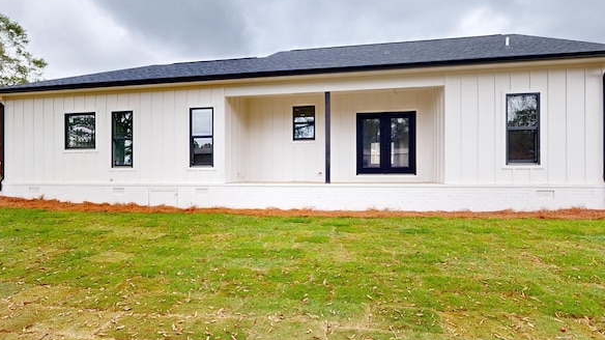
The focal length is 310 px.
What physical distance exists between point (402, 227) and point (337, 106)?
16.3ft

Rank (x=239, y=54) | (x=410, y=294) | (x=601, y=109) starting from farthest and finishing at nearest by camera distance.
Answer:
(x=239, y=54), (x=601, y=109), (x=410, y=294)

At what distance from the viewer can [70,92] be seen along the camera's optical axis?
351 inches

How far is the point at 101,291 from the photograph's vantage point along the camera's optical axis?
3.04m

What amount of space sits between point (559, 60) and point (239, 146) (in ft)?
26.5

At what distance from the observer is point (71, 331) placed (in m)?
2.32

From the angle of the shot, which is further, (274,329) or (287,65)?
(287,65)

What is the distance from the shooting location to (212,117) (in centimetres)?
841

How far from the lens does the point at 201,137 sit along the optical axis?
27.8ft

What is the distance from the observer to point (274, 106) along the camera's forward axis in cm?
975

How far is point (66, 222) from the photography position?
635 cm

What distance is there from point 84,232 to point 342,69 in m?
6.33

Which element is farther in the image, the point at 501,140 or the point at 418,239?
the point at 501,140

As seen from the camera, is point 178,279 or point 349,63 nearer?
point 178,279

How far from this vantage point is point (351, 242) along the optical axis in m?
4.71

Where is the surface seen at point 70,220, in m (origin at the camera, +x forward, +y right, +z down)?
(6.56, -4.92, 1.07)

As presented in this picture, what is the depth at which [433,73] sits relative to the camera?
7316mm

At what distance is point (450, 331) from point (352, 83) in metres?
6.46

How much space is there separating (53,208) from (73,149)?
193cm

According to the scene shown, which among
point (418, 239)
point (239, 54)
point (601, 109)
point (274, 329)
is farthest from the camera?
point (239, 54)

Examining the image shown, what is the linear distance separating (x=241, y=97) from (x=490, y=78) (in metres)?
6.56

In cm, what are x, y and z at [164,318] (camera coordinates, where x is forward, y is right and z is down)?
(248, -112, 120)

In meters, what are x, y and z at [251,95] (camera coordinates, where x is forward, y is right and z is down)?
(8.31, -1.39, -2.01)
